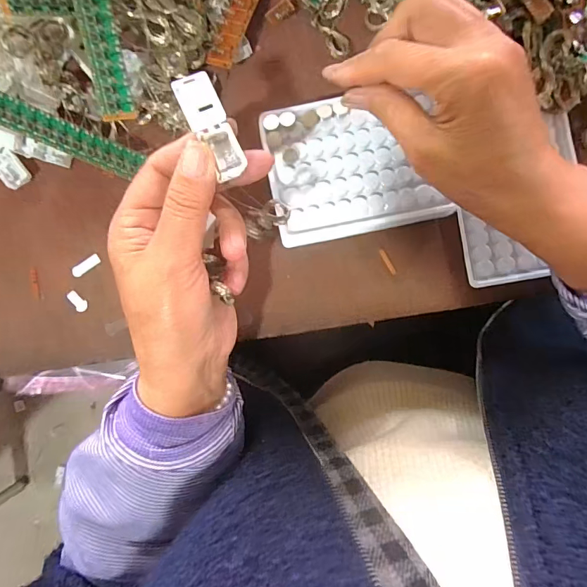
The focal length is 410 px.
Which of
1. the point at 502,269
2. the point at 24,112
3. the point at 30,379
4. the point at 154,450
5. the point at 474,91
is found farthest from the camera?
the point at 30,379

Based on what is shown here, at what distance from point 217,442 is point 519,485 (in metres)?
0.175

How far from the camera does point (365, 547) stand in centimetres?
23.0

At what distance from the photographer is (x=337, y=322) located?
328mm

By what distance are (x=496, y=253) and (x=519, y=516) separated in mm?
176

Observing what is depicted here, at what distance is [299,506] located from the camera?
240 millimetres

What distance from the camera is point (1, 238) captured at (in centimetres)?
31.6

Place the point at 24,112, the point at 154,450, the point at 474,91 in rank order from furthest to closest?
the point at 24,112, the point at 154,450, the point at 474,91

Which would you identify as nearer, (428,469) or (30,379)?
(428,469)

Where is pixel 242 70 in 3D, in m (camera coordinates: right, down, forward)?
(-0.041, -0.176, 0.311)

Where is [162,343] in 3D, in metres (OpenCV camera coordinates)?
(-0.068, 0.025, 0.213)

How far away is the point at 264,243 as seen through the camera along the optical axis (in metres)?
0.313

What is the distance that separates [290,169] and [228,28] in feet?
0.371

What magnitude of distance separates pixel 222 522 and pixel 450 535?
0.420 ft

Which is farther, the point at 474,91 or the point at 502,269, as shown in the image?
the point at 502,269

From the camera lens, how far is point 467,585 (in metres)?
0.214

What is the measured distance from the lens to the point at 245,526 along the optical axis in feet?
0.732

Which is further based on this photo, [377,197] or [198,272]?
[377,197]

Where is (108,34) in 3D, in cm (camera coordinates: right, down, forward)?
(-11.9, -16.6, 24.9)

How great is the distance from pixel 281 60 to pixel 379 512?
0.323m

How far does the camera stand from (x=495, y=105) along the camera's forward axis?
195 millimetres

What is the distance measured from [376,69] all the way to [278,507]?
0.812 ft

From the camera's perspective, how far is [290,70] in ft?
1.016
